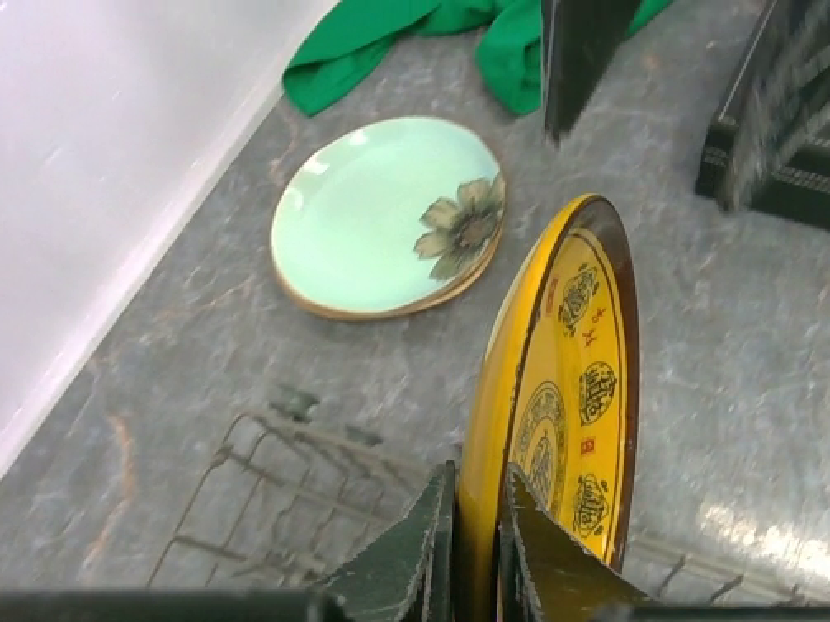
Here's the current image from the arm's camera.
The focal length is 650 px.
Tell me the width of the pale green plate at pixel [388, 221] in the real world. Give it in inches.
It's about 7.7 inches across.
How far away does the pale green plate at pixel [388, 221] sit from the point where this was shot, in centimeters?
The camera is 53.7 centimeters from the pale green plate at pixel [388, 221].
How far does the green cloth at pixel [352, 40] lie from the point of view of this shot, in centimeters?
Roughly 62.9 centimeters.
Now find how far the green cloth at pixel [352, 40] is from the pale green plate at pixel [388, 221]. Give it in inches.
I get 9.0 inches.
